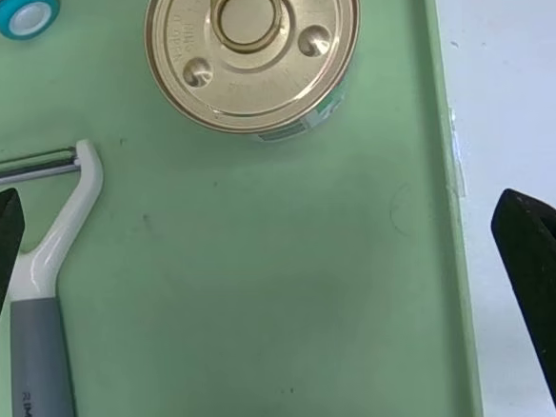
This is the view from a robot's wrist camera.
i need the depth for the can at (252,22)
19.1 cm
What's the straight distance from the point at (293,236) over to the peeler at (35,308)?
10.1 cm
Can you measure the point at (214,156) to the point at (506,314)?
11.4 cm
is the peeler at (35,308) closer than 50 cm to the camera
yes
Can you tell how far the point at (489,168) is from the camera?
21.9 cm
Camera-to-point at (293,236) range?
22.5 cm
